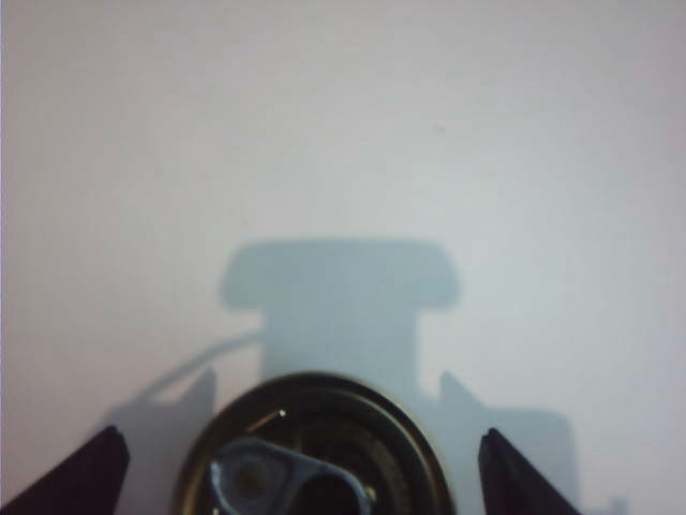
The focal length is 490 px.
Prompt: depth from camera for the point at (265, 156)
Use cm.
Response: 20 centimetres

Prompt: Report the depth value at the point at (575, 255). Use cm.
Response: 19 centimetres

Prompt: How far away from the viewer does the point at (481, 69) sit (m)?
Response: 0.21 metres

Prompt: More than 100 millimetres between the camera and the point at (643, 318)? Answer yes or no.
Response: yes

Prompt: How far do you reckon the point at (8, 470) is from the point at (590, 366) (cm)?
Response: 21 centimetres

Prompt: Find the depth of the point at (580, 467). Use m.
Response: 0.16 metres

